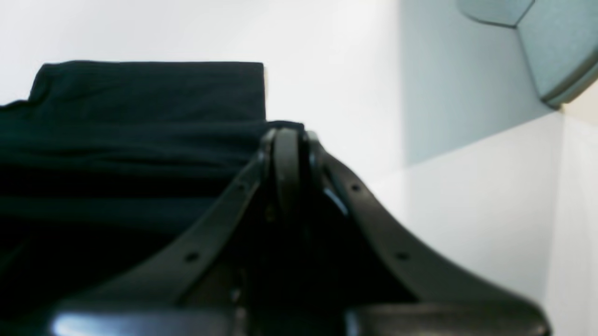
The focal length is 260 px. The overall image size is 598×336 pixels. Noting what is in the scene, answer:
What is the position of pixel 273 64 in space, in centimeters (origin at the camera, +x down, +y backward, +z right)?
(-9.7, -23.9, -2.5)

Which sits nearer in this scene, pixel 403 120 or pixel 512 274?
pixel 512 274

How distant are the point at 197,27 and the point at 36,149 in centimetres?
17.1

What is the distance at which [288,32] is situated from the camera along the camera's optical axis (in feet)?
0.844

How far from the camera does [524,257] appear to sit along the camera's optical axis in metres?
0.177

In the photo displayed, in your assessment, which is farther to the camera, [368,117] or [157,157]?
[368,117]

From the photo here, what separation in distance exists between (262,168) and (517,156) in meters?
0.226

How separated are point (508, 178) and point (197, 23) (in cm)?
31.5

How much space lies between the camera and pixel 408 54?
253 millimetres

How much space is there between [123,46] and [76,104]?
0.274 feet

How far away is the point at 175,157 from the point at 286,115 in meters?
0.092

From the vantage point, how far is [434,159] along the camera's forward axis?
0.673 feet

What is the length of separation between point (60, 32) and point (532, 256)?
0.447 meters

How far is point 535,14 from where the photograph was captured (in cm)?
24.2

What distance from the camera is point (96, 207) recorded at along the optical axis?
159 millimetres

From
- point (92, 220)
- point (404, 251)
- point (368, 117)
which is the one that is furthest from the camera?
point (368, 117)

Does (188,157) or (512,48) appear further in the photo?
(512,48)

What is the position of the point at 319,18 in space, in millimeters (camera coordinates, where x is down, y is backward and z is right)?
(-158, -269, 21)

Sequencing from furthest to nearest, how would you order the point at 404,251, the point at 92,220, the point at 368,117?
the point at 368,117, the point at 92,220, the point at 404,251

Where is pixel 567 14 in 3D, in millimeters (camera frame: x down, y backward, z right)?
(-128, -206, 222)

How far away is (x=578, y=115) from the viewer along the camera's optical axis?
23.2 cm

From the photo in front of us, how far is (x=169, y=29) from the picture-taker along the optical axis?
25.2 centimetres

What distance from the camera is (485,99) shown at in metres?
0.234
